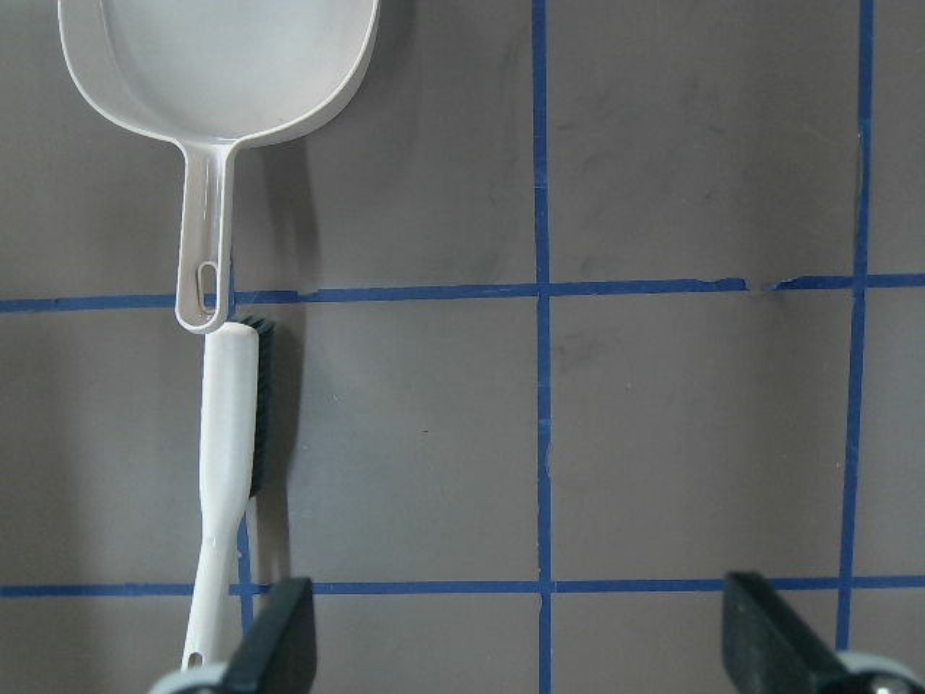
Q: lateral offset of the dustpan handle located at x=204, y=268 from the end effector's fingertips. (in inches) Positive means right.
-7.9

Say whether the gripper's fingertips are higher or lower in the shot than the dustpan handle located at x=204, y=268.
lower

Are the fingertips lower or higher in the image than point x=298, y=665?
higher

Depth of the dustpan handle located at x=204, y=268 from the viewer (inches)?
18.9

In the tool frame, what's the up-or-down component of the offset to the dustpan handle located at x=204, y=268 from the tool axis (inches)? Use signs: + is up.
+3.3

